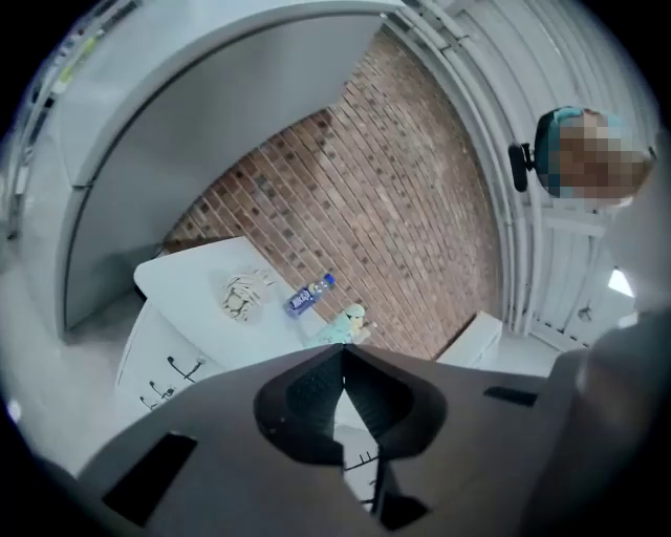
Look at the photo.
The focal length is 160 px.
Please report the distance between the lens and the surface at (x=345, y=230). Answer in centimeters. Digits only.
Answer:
79
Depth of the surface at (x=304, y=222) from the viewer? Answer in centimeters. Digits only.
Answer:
73
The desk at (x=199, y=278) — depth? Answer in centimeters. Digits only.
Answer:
26
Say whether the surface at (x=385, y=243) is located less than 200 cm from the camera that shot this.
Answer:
Yes.
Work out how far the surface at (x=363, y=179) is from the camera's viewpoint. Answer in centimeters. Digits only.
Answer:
74
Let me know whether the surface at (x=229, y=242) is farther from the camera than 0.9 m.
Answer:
No.
